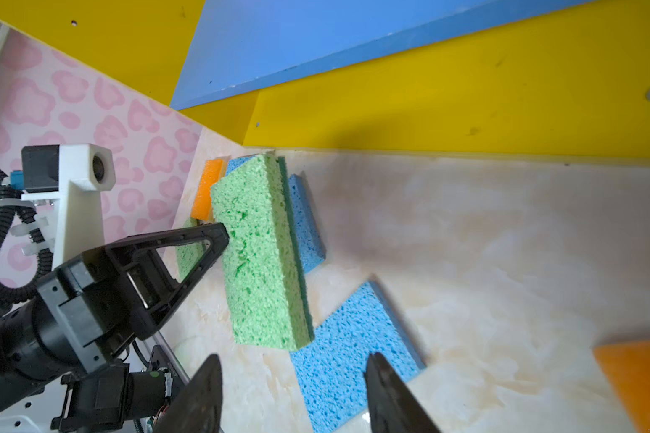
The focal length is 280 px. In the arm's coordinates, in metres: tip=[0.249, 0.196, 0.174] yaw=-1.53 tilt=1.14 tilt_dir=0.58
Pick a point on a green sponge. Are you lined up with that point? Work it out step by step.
Green sponge: at (265, 286)
Spot straight below the gripper: (465, 356)
Error right in the picture ≈ -0.068 m
Error up in the picture ≈ 0.040 m
Picture right, in the arm's axes = (cos(yaw), sin(yaw)) = (cos(-1.53), sin(-1.53)) = (0.041, -0.999)
Picture up, in the arm's axes = (-sin(yaw), cos(yaw)) = (0.999, 0.041)
Move = error right * picture right + error up * picture up = -0.068 * (0.041, -0.999) + 0.040 * (0.999, 0.041) = (0.037, 0.070) m
Target = tip + move = (0.249, 0.196) + (0.037, 0.070) = (0.286, 0.266) m
Length of the move = sqrt(0.037^2 + 0.070^2) = 0.079 m
Lined up (within 0.02 m)? 0.079 >= 0.02, so no
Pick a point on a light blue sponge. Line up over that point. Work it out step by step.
Light blue sponge: at (310, 244)
Spot straight below the gripper: (465, 356)
Error right in the picture ≈ -0.130 m
Error up in the picture ≈ 0.103 m
Picture right, in the arm's axes = (cos(yaw), sin(yaw)) = (cos(-1.53), sin(-1.53)) = (0.041, -0.999)
Picture up, in the arm's axes = (-sin(yaw), cos(yaw)) = (0.999, 0.041)
Move = error right * picture right + error up * picture up = -0.130 * (0.041, -0.999) + 0.103 * (0.999, 0.041) = (0.098, 0.134) m
Target = tip + move = (0.249, 0.196) + (0.098, 0.134) = (0.347, 0.330) m
Length of the move = sqrt(0.098^2 + 0.134^2) = 0.166 m
Lined up to begin with (within 0.02 m)? 0.166 >= 0.02, so no
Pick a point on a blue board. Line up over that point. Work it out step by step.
Blue board: at (301, 15)
Spot straight below the gripper: (465, 356)
Error right in the picture ≈ -0.009 m
Error up in the picture ≈ 0.204 m
Picture right, in the arm's axes = (cos(yaw), sin(yaw)) = (cos(-1.53), sin(-1.53)) = (0.041, -0.999)
Picture up, in the arm's axes = (-sin(yaw), cos(yaw)) = (0.999, 0.041)
Move = error right * picture right + error up * picture up = -0.009 * (0.041, -0.999) + 0.204 * (0.999, 0.041) = (0.203, 0.017) m
Target = tip + move = (0.249, 0.196) + (0.203, 0.017) = (0.452, 0.213) m
Length of the move = sqrt(0.203^2 + 0.017^2) = 0.204 m
Lined up to begin with (within 0.02 m)? 0.204 >= 0.02, so no
